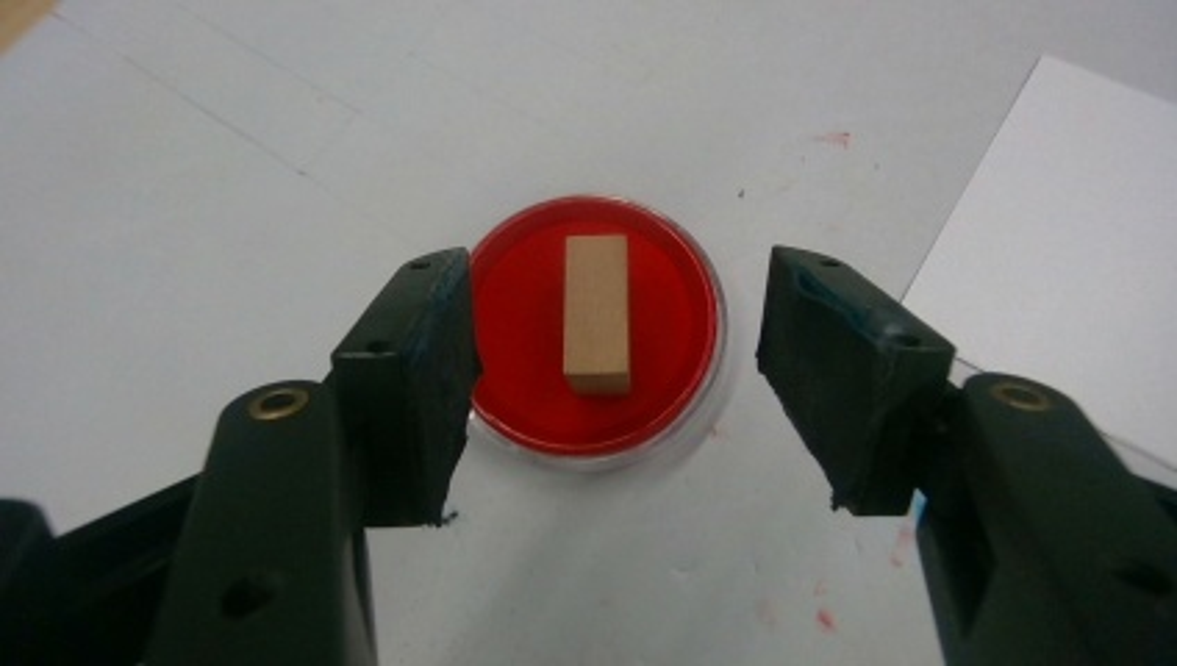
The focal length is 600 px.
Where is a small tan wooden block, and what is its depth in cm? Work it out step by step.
Location: (598, 314)
Opposite edges: (564, 314), (628, 314)
Apparent size = 628 − 564 = 64 px
Real size ≈ 1.5 cm
Distance from the camera = focal length × real size ÷ apparent size = 600 × 1.5 ÷ 64 = 14.1 cm
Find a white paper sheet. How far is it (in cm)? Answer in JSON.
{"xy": [1078, 237], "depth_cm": 17.1}
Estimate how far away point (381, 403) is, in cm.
7.4
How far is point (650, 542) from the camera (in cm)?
15.9
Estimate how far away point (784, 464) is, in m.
0.161
